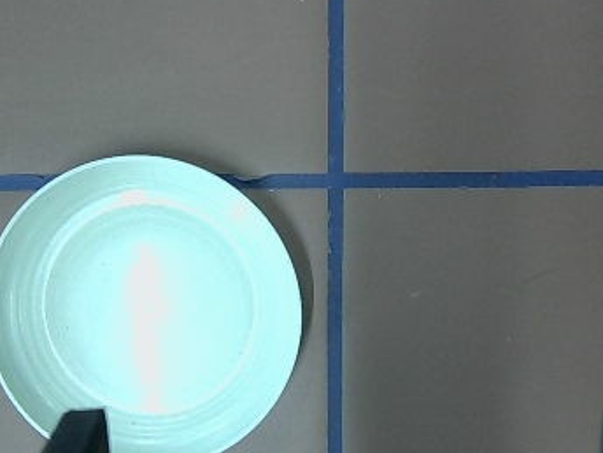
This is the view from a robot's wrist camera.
Which way to the plate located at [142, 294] from the tool tip, left or right? Reply in plain English.
Answer:
For alignment with the plate, the direction of travel is left.
how far till the fingertips are even with the plate
Reply in plain English.
Answer:
Only counting the approach direction, the plate is forward of the fingertip plane by 0.352 m.
